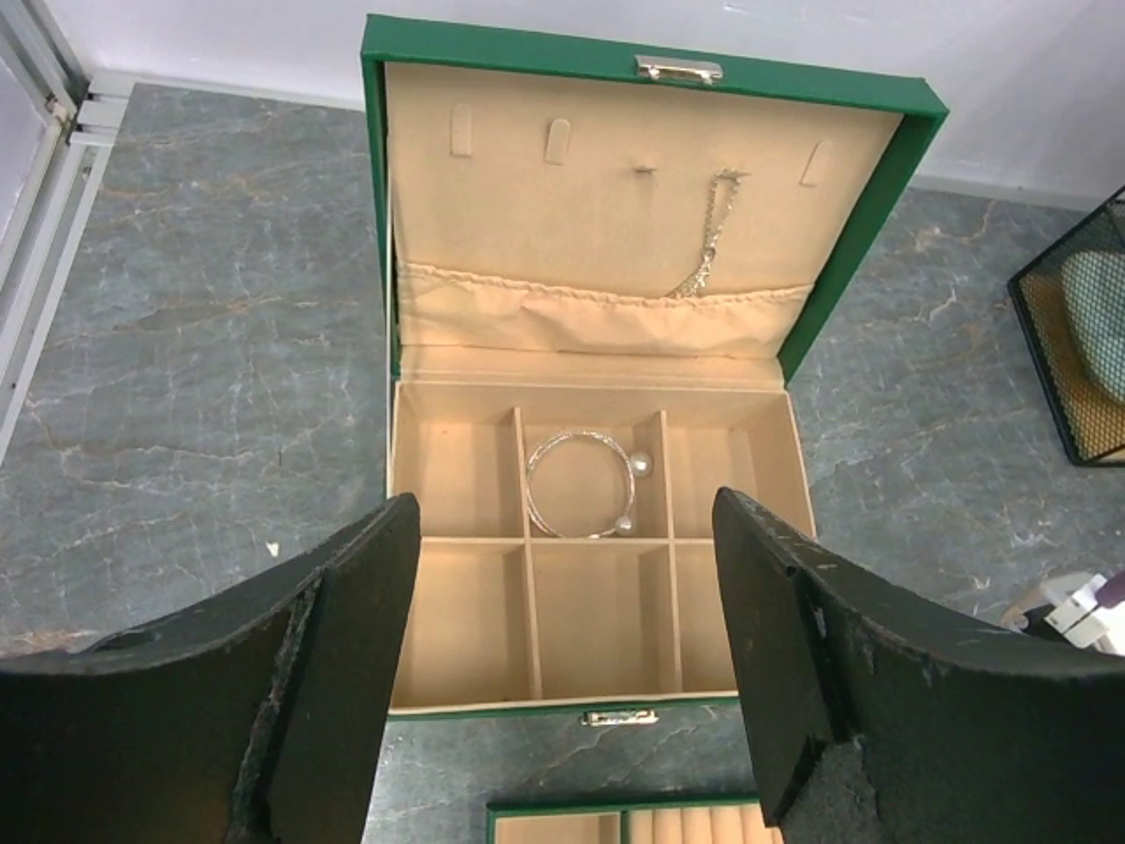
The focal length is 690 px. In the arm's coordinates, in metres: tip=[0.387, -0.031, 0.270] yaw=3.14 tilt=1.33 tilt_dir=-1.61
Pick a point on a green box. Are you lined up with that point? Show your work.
Green box: at (385, 211)
Where the gripper would land if lowered vertically: (498, 659)
Error right in the image ≈ -0.063 m
Error up in the image ≈ 0.161 m
Image right, in the arm's axes = (cos(yaw), sin(yaw)) = (cos(3.14), sin(3.14)) = (-1.000, 0.002)
Image up, in the arm's axes = (-sin(yaw), cos(yaw)) = (-0.002, -1.000)
Move = error right × image right + error up × image up = -0.063 × (-1.000, 0.002) + 0.161 × (-0.002, -1.000) = (0.063, -0.161) m
Goal = tip + move = (0.387, -0.031) + (0.063, -0.161) = (0.450, -0.192) m
Length of the move = √(0.063² + (-0.161)²) = 0.173 m
Lined up (within 0.02 m)? 0.173 ≥ 0.02, so no
